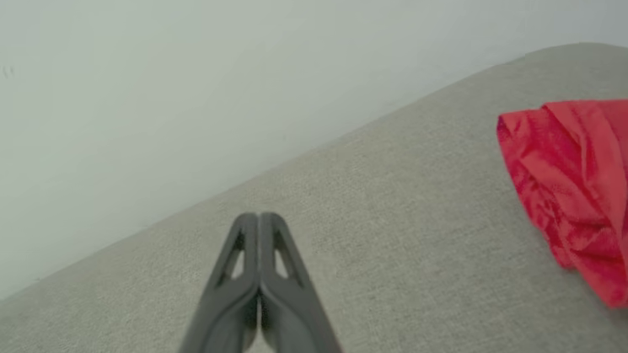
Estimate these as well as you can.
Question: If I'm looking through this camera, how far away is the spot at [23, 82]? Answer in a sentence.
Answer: It's about 57.3 cm away.

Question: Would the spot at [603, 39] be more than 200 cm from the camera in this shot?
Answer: No.

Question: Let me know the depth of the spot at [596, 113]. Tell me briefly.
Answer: Somewhere near 25.3 cm.

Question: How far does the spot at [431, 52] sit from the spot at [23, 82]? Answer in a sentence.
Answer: It's about 60.2 cm.

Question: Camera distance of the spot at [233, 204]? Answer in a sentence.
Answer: The spot at [233, 204] sits about 44.8 cm away.

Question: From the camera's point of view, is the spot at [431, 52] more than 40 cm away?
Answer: Yes.

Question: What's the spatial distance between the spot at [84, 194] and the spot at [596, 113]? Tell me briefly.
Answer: 68.7 cm

